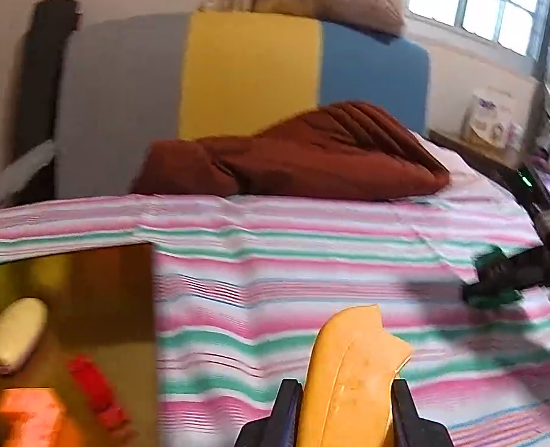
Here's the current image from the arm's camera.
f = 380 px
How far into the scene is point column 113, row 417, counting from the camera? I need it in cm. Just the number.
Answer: 19
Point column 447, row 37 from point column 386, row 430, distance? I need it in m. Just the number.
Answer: 1.69
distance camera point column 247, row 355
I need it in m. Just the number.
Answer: 0.27
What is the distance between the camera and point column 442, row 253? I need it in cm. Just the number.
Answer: 44
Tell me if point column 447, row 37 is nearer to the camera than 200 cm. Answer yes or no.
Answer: yes
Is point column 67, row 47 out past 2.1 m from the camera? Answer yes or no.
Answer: no
